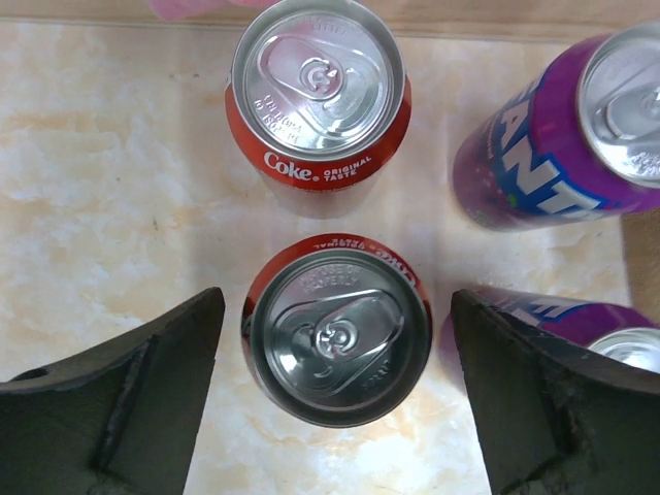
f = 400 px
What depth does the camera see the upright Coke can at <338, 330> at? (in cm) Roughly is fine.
Maybe 12 cm.
